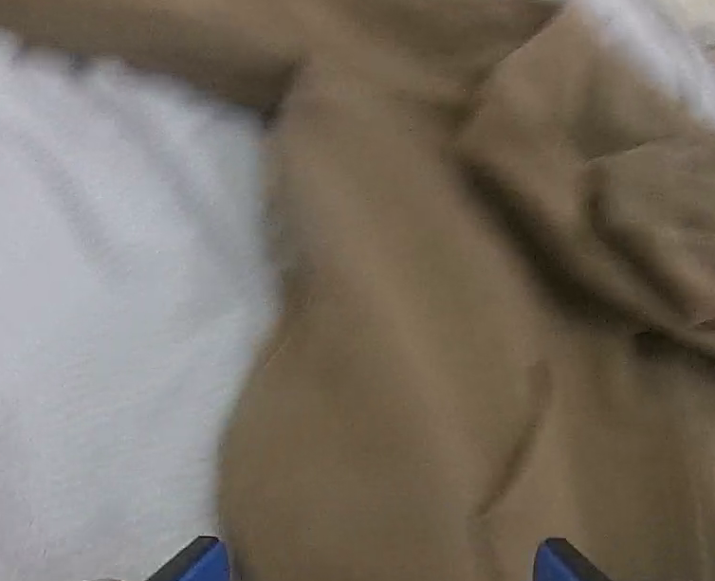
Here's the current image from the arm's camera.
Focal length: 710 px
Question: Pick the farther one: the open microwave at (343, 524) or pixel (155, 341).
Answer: I can't tell, because I don't see any open microwave.

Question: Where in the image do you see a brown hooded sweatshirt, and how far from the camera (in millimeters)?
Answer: (479, 359), 380 mm

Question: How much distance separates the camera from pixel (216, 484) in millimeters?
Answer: roughly 288 mm

